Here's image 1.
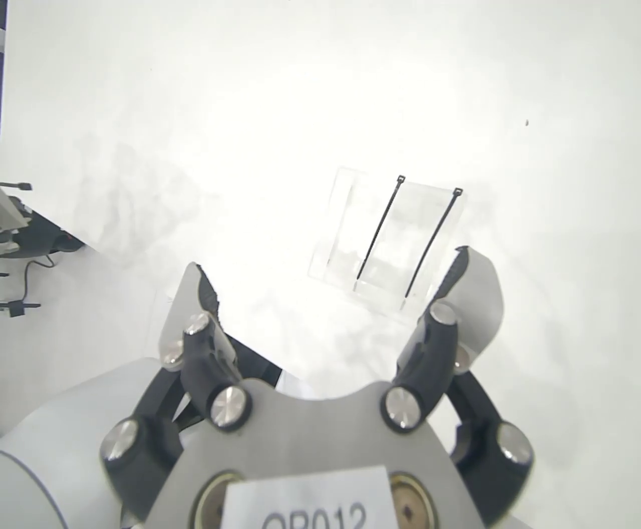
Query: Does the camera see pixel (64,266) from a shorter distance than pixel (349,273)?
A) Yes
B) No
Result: B)
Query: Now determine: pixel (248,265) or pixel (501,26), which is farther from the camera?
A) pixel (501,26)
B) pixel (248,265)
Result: B)
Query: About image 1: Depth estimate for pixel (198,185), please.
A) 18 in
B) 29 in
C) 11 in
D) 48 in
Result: C)
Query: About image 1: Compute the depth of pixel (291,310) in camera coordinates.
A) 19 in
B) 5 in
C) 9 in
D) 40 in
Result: C)
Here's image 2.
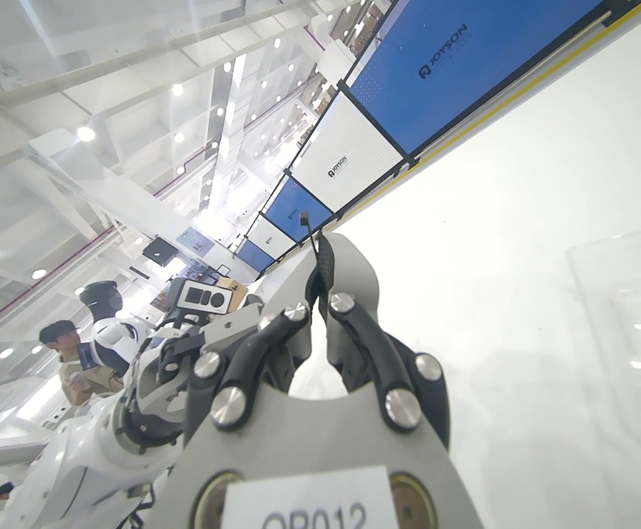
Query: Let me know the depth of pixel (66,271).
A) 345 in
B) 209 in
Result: B)
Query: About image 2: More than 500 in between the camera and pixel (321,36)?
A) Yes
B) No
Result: B)
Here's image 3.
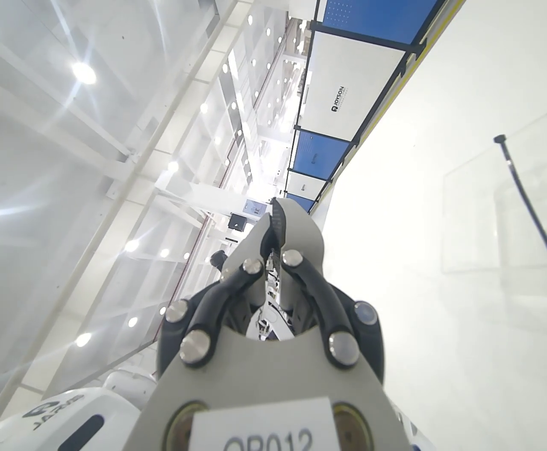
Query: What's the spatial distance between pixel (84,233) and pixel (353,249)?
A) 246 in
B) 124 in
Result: A)
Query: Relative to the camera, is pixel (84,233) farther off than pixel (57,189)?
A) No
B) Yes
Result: B)
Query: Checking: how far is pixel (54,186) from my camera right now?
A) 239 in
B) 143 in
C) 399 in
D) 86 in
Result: B)
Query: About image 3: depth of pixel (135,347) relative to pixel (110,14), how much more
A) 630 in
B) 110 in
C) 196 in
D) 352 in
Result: B)
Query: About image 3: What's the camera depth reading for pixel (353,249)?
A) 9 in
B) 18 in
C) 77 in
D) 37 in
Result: B)
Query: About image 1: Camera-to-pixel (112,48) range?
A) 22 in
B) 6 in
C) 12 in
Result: C)
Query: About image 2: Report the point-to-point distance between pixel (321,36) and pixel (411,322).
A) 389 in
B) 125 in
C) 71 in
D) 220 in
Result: A)
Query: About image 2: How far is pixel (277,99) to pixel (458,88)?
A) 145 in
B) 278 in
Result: B)
